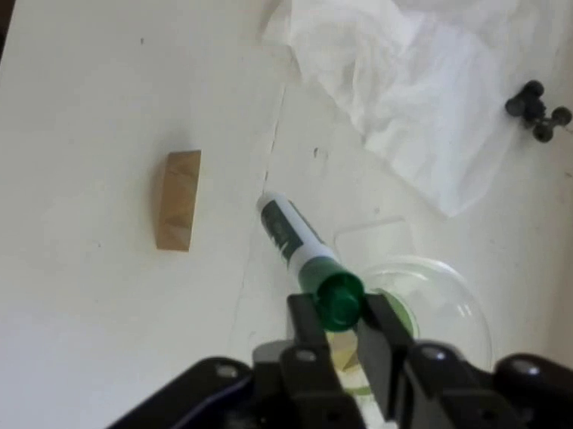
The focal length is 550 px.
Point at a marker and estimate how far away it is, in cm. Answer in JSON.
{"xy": [326, 281], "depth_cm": 17.1}
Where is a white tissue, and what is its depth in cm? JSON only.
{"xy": [410, 50], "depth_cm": 37.9}
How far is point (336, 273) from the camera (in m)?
0.171
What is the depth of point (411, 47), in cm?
37.9
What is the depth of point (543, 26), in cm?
39.3
